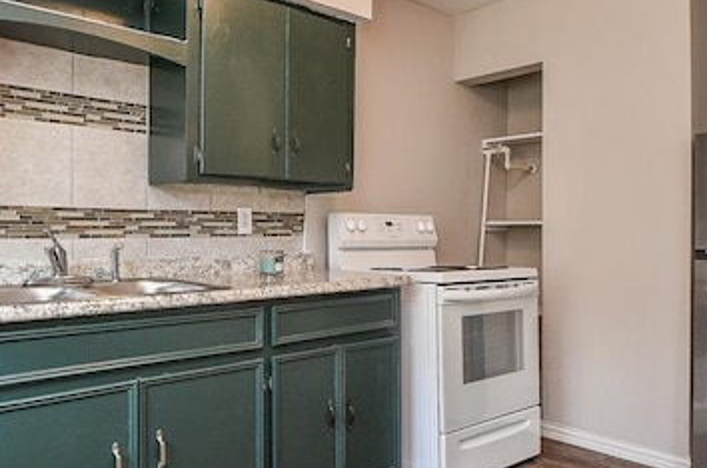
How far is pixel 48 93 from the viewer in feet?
7.35

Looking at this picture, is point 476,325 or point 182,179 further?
point 476,325

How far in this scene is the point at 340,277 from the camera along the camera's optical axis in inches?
107

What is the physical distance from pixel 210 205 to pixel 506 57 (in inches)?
82.1

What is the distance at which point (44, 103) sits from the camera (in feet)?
7.32

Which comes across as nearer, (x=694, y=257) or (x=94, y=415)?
(x=94, y=415)

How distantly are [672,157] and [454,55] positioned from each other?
146cm

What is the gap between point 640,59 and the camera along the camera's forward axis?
3.37 meters

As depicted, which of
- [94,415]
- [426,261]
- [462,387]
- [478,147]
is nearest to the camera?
[94,415]

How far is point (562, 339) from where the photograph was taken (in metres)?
3.63

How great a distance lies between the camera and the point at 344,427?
2.50 meters

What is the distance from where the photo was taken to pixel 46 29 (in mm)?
2058

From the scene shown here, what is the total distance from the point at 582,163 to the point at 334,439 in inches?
81.2

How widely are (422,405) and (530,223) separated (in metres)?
1.52

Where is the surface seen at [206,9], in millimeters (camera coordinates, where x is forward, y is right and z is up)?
(2386, -567, 859)

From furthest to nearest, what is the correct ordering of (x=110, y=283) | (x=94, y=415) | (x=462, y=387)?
(x=462, y=387) → (x=110, y=283) → (x=94, y=415)

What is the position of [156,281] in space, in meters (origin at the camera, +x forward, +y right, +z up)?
(2.40, -0.77, -0.18)

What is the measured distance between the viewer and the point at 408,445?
9.36 feet

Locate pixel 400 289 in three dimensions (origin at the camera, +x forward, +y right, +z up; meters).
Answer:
(2.80, 0.19, -0.24)

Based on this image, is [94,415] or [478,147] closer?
[94,415]

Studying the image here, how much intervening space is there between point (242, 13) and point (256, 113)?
394 millimetres

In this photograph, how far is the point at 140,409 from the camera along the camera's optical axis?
72.1 inches

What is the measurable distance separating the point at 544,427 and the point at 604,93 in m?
1.83
